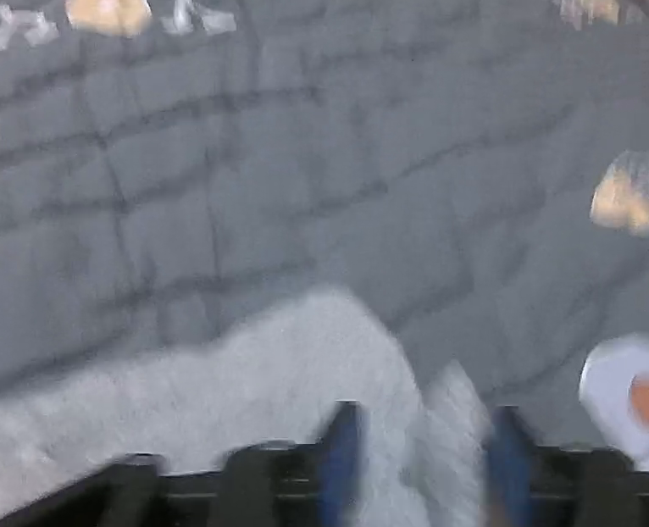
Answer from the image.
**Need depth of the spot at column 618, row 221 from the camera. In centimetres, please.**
33.8

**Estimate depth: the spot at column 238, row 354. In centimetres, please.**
20.1

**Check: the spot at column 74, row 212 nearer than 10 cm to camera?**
No

